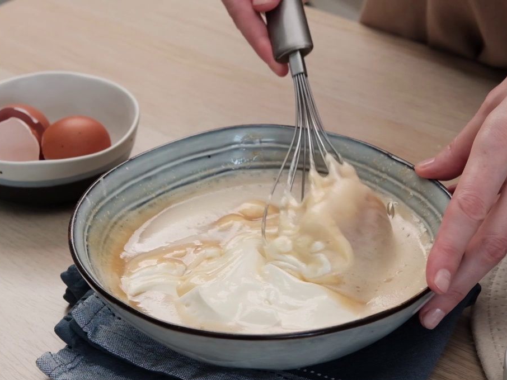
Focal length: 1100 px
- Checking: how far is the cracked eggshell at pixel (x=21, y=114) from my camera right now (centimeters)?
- 84 centimeters
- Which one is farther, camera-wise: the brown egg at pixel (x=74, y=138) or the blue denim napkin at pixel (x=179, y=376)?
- the brown egg
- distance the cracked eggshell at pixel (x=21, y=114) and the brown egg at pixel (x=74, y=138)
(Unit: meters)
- 0.06 meters
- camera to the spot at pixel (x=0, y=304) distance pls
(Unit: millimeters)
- 725 millimeters
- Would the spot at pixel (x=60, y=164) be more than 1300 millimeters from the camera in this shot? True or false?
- false
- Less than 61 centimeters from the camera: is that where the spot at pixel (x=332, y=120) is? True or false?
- false
